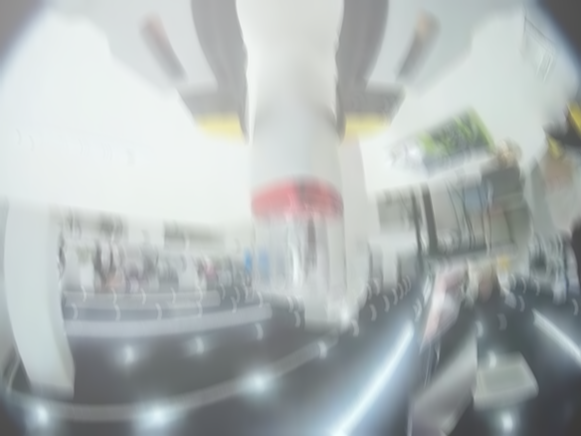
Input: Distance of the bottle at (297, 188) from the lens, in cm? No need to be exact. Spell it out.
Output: Eight centimetres
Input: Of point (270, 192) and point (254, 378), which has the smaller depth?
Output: Point (270, 192)
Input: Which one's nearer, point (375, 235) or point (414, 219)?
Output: Point (414, 219)
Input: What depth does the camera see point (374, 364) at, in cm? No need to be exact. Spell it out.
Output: Two hundred seventy-six centimetres
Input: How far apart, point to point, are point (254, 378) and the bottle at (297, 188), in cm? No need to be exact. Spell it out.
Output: Three hundred twenty-nine centimetres
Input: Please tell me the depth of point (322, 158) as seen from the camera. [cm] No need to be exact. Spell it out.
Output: Nine centimetres
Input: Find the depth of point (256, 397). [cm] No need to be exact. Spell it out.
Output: Two hundred one centimetres
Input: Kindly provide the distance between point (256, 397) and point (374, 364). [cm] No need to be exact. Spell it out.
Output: Two hundred six centimetres
